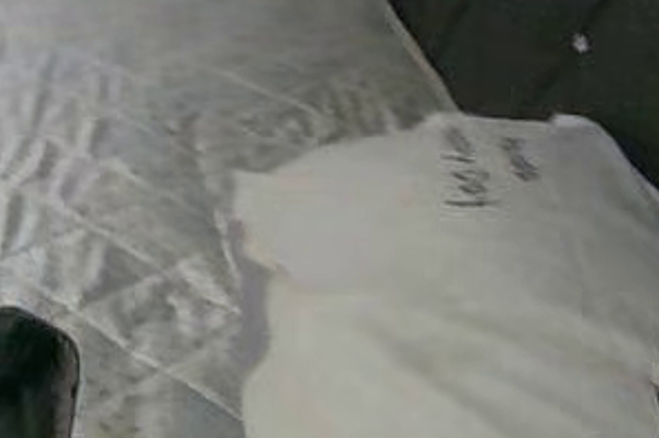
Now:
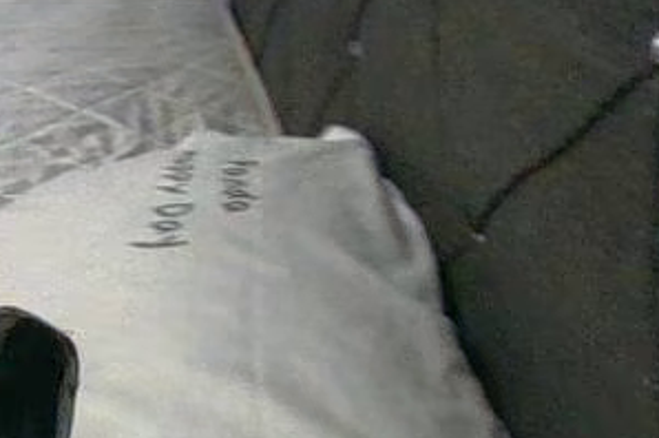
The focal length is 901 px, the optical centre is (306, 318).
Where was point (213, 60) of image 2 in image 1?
[388, 55]
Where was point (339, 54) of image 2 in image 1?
[558, 49]
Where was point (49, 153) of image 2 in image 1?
[256, 133]
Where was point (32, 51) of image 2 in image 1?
[218, 40]
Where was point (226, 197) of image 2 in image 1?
[515, 168]
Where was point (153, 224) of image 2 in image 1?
[459, 186]
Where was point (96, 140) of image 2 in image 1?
[296, 124]
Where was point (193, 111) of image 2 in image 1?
[380, 101]
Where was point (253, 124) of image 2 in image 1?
[437, 115]
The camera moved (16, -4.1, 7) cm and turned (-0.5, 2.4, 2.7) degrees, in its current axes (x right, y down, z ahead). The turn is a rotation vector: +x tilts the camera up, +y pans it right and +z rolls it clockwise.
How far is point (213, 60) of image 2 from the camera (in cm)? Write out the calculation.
In image 1: (388, 55)
Lens distortion: small
Corrected for the turn = (388, 55) rotated by (0.5, -2.4, -2.7) degrees = (338, 44)
Shift in x = 338 − 213 = 125 px
Pixels from centre = 338 − 306 = 32 px
Depth = (focal length × move right − pixels from centre × move ahead) ÷ shift = (901 × 16 − 32 × 7) ÷ 125 = (14416 − 224) ÷ 125 = 14192 ÷ 125 = 113.5 cm
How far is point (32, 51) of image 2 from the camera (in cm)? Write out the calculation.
In image 1: (218, 40)
Lens distortion: small
Corrected for the turn = (218, 40) rotated by (0.5, -2.4, -2.7) degrees = (166, 35)
Shift in x = 166 − 32 = 134 px
Pixels from centre = 166 − 306 = -140 px
Depth = (focal length × move right − pixels from centre × move ahead) ÷ shift = (901 × 16 − (-140) × 7) ÷ 134 = (14416 − (-980)) ÷ 134 = 15396 ÷ 134 = 114.9 cm
